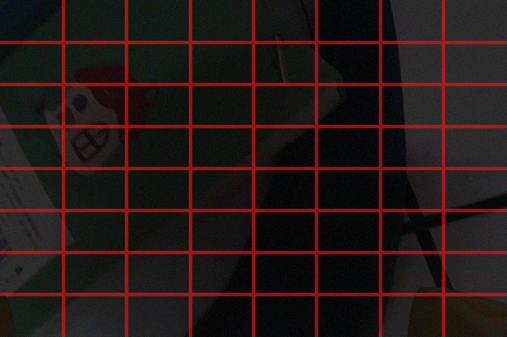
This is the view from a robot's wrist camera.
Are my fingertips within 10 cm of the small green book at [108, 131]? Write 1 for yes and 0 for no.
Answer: 1
